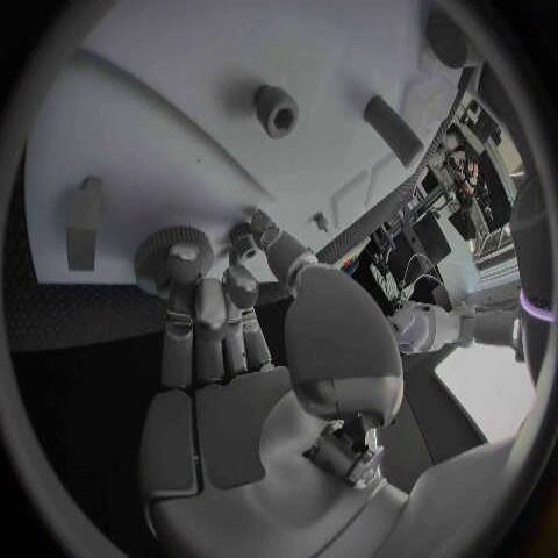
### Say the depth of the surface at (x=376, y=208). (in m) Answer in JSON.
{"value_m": 0.317}

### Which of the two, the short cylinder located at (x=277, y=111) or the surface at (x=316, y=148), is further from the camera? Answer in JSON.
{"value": "surface at (x=316, y=148)"}

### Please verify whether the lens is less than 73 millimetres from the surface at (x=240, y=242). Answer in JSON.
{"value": false}

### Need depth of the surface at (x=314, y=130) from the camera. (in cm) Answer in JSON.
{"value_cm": 7.0}

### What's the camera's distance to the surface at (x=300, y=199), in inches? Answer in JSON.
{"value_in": 5.2}

